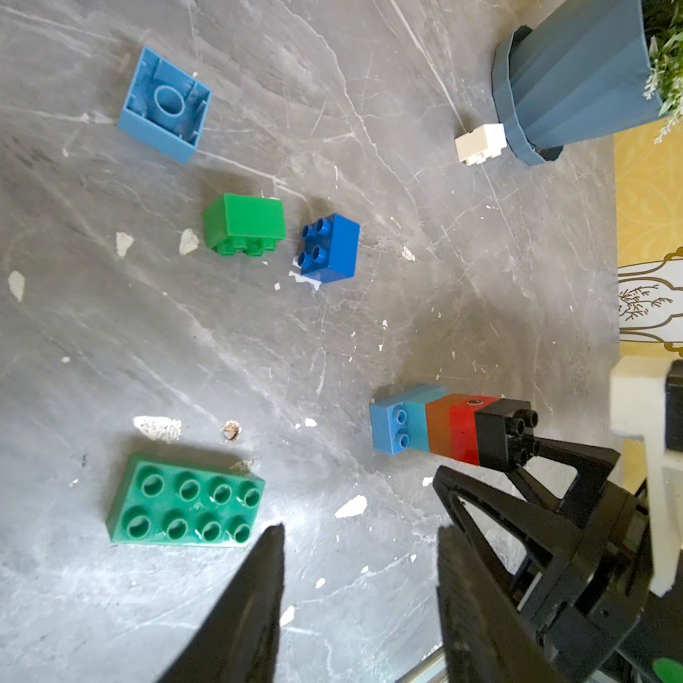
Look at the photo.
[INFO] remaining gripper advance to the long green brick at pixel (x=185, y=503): 62 mm
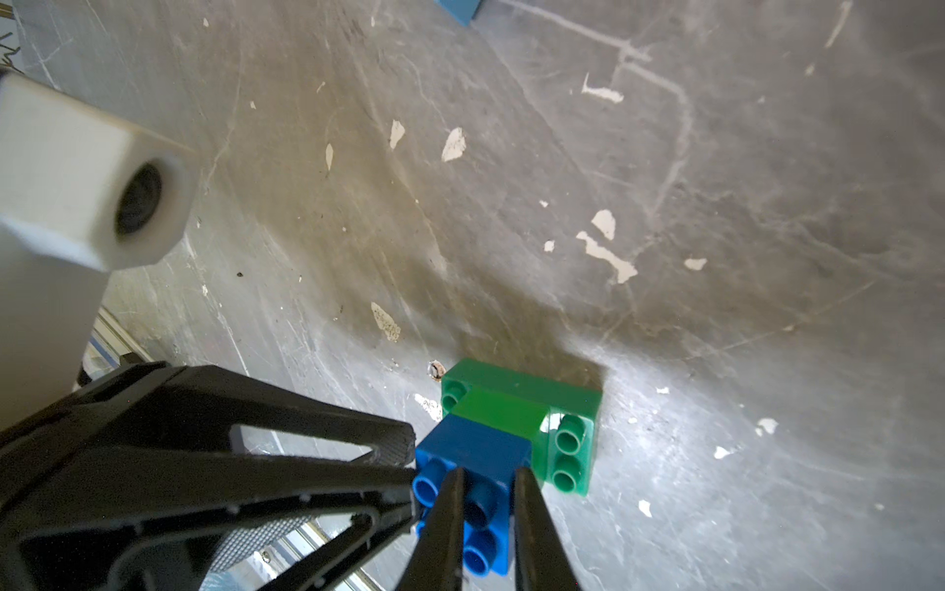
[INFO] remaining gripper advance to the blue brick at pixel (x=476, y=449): 5 mm
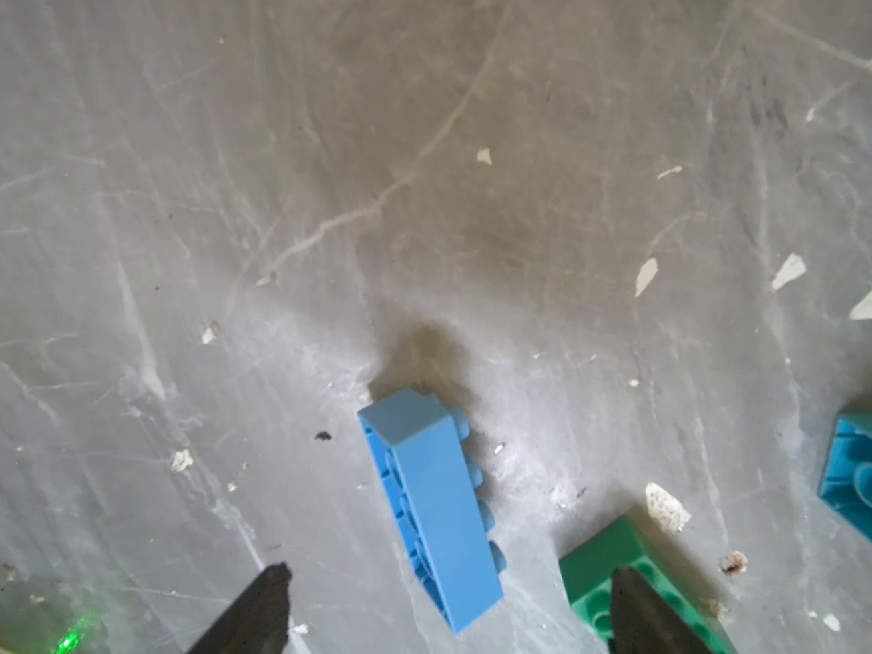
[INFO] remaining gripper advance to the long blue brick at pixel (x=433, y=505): 31 mm
